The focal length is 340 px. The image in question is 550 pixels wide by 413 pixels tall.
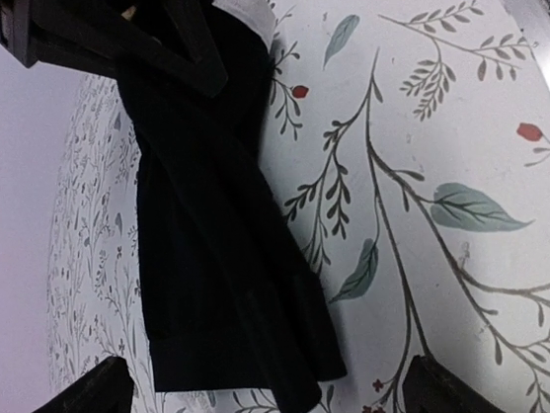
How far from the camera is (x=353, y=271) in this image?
0.396 feet

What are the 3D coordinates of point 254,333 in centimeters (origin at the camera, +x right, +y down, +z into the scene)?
(-0.7, 4.4, 11.2)

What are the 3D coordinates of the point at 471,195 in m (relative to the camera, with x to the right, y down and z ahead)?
(0.063, -0.004, 0.095)

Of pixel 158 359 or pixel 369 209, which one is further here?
pixel 158 359

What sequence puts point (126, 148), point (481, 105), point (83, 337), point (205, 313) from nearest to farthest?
point (481, 105) < point (205, 313) < point (126, 148) < point (83, 337)

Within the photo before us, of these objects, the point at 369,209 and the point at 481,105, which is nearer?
the point at 481,105

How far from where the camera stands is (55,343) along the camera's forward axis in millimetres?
440

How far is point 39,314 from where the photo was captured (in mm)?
499

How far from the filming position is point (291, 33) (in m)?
0.168

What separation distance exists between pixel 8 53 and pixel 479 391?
2.880ft

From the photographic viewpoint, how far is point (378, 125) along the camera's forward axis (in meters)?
0.124

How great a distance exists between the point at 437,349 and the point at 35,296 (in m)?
0.655

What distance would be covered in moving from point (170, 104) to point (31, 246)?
0.591m

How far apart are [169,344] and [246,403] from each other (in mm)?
56

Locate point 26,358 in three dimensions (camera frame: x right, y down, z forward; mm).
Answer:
(-452, 276, 454)

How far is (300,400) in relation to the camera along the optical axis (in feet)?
0.339

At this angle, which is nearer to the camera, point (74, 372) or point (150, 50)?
point (150, 50)

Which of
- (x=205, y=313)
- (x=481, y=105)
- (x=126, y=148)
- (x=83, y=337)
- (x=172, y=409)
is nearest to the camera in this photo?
(x=481, y=105)

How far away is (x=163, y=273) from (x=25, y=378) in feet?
1.775

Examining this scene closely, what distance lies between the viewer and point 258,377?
0.445 ft

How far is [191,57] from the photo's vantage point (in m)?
0.121

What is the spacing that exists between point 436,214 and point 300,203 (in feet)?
0.195

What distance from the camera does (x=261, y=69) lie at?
0.157m
